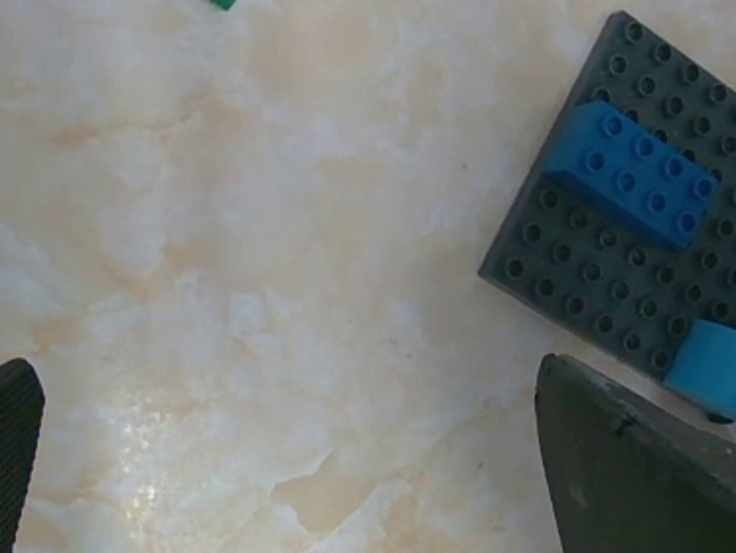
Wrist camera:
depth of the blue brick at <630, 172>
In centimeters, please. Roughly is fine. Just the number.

34

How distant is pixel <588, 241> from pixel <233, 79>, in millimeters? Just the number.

161

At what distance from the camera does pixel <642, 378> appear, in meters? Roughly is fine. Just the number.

0.39

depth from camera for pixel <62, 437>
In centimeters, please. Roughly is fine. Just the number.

31

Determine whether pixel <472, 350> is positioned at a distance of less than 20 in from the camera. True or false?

true

